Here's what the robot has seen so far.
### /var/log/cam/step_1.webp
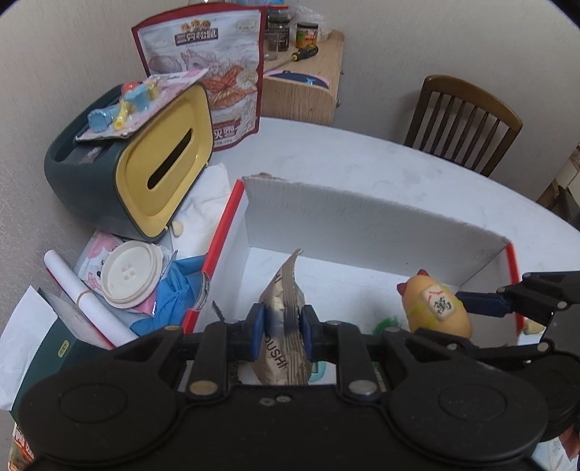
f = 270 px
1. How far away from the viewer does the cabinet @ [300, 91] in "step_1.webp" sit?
419 mm
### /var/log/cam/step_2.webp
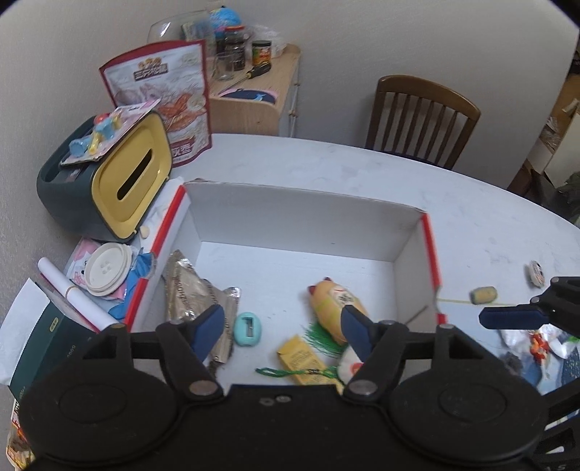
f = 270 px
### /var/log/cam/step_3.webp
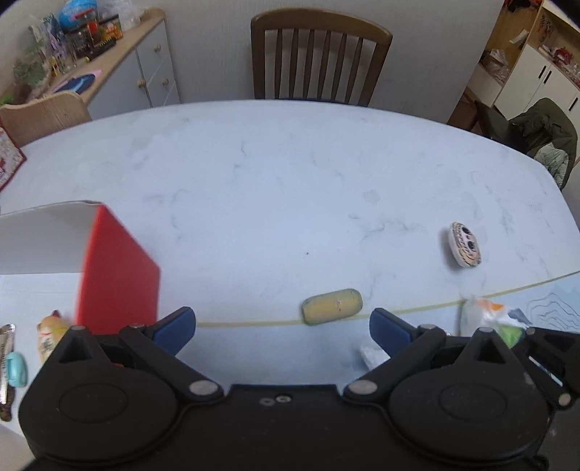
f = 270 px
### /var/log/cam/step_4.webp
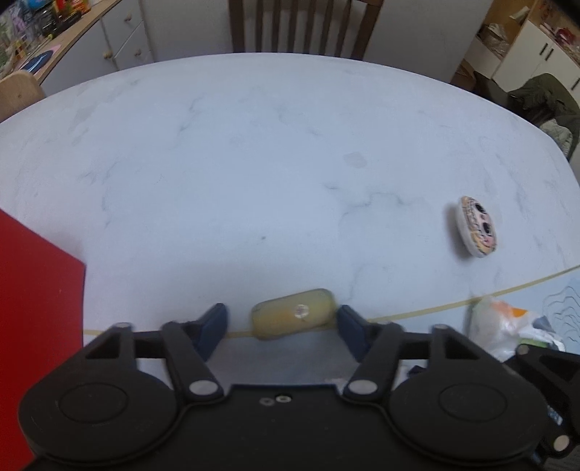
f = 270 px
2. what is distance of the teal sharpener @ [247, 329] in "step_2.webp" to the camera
293 mm
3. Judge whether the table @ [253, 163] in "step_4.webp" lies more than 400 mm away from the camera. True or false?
false
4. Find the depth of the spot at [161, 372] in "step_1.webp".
66 mm
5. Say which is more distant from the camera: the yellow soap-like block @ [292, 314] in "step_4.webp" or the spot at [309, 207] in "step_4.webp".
the spot at [309, 207] in "step_4.webp"
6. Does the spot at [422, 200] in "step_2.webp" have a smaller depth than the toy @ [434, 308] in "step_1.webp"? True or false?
false
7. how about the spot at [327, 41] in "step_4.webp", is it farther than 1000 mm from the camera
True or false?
false
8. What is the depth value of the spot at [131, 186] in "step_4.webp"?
195 mm
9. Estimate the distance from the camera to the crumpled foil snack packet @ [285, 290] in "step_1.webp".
148 mm
